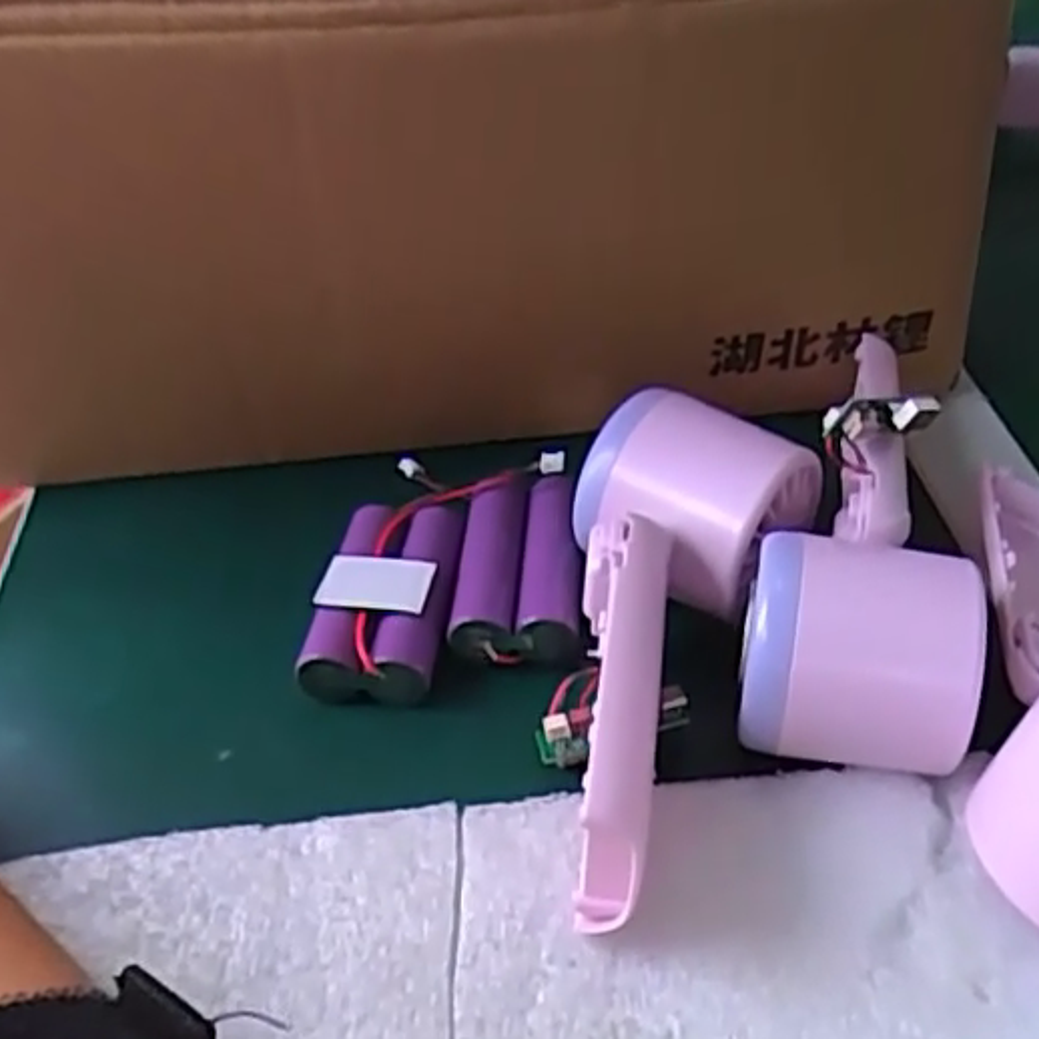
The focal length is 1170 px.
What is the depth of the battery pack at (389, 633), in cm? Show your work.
Opposite edges: (382, 504), (340, 703)
Physical span ≈ 5.9 cm
Apparent span = √((382 − 340)² + (703 − 504)²) = 203 px
Distance = focal length × physical span ÷ apparent span = 1170 × 5.9 ÷ 203 = 34.0 cm
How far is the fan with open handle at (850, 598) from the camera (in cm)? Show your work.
Opposite edges: (875, 335), (822, 763)
Physical span ≈ 11.7 cm
Apparent span = √((875 − 822)² + (763 − 335)²) = 431 px
Distance = focal length × physical span ÷ apparent span = 1170 × 11.7 ÷ 431 = 31.8 cm
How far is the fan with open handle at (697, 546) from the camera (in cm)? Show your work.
Opposite edges: (803, 445), (580, 931)
Physical span ≈ 13.6 cm
Apparent span = √((803 − 580)² + (931 − 445)²) = 535 px
Distance = focal length × physical span ÷ apparent span = 1170 × 13.6 ÷ 535 = 29.7 cm
